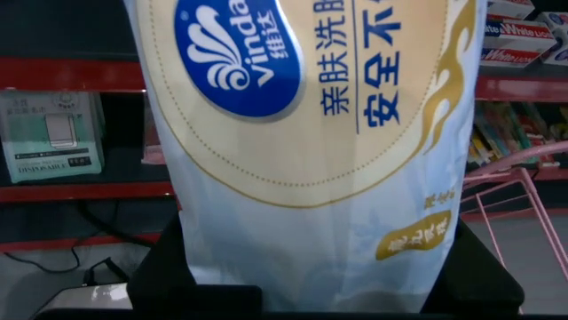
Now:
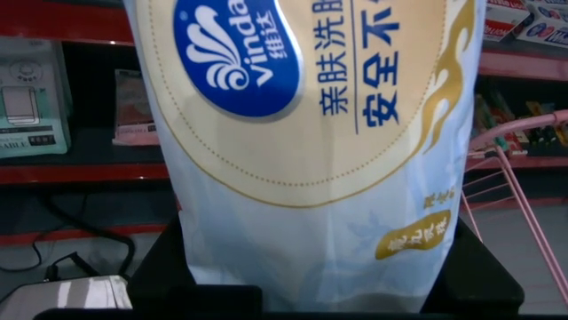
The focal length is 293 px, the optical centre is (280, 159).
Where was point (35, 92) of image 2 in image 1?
[74, 117]
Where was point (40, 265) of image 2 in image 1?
[78, 267]
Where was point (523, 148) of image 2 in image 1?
[554, 160]
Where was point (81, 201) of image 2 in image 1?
[113, 210]
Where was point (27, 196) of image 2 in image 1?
[66, 205]
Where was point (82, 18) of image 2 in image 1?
[117, 71]
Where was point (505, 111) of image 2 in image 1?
[536, 120]
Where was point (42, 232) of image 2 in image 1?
[79, 238]
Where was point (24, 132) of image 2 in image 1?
[64, 154]
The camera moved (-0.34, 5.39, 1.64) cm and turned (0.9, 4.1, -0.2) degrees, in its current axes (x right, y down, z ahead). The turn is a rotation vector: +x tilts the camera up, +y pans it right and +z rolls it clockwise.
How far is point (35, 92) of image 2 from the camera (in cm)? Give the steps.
In image 1: (74, 117)
Lens distortion: small
Corrected for the turn = (74, 117) rotated by (-0.9, -4.1, 0.2) degrees = (42, 119)
Disparity in y = 119 - 92 = 27 px
Pixels from centre = 119 - 159 = -40 px
Depth = (focal length · move down - pixels from centre · move ahead) / disparity = (293 · 5.39 - (-40) · 1.64) / 27 = (1579.27 - (-65.6)) / 27 = 1644.87 / 27 = 60.9 cm
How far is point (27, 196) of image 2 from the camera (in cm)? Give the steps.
In image 1: (66, 205)
Lens distortion: small
Corrected for the turn = (66, 205) rotated by (-0.9, -4.1, 0.2) degrees = (31, 212)
Disparity in y = 212 - 196 = 16 px
Pixels from centre = 212 - 159 = 53 px
Depth = (focal length · move down - pixels from centre · move ahead) / disparity = (293 · 5.39 - 53 · 1.64) / 16 = (1579.27 - 86.92) / 16 = 1492.35 / 16 = 93.3 cm
